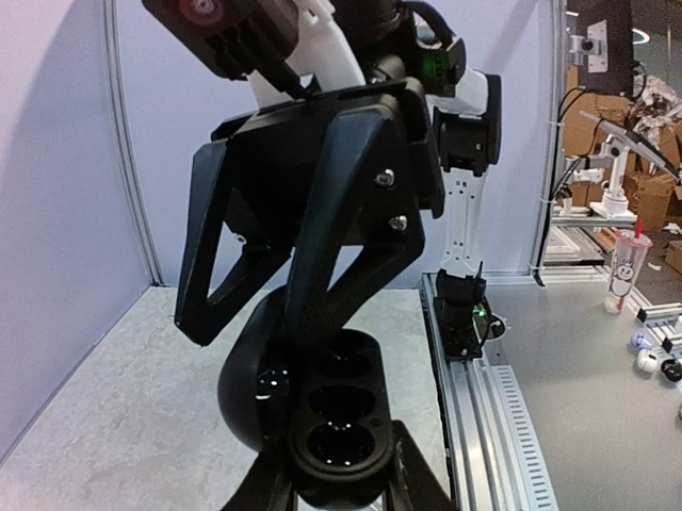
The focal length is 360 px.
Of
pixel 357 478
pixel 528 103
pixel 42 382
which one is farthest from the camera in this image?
pixel 528 103

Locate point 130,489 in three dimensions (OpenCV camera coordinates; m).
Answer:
(-0.291, 0.335, 0.375)

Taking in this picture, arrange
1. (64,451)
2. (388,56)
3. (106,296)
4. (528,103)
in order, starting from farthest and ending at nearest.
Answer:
1. (106,296)
2. (528,103)
3. (64,451)
4. (388,56)

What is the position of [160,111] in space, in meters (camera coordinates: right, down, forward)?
(-0.429, -0.336, 0.761)

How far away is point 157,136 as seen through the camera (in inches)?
31.06

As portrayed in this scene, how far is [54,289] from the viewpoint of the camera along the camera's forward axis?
57.8 cm

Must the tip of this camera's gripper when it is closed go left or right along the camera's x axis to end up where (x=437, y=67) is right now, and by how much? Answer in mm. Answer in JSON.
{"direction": "right", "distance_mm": 66}

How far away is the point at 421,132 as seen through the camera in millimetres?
134

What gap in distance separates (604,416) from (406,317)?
43.2 cm

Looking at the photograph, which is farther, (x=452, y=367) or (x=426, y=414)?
(x=452, y=367)

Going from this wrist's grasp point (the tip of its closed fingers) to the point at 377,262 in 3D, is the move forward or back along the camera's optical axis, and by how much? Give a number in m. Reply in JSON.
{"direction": "forward", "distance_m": 0.040}

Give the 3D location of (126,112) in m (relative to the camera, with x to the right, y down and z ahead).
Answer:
(-0.535, -0.349, 0.766)

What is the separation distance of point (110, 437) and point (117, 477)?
0.085 meters

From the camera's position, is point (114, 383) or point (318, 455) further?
point (114, 383)

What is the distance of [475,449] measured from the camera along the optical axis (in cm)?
42.8

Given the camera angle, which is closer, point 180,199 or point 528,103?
point 528,103

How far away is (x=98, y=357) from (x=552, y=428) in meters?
0.849

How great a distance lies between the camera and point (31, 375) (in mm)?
485

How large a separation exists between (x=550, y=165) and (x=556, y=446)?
58.4cm

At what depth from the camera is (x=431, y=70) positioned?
0.716ft

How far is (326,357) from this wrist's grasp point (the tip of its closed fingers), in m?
0.024

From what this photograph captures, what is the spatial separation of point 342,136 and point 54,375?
773 mm

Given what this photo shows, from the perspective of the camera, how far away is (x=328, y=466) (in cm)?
6.5

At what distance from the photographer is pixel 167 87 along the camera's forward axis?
0.735m

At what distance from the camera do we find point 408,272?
88.3cm

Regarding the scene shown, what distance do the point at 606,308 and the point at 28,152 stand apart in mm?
1253

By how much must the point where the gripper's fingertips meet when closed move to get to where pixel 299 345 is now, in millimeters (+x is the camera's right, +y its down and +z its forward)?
(-10, -27, 1)
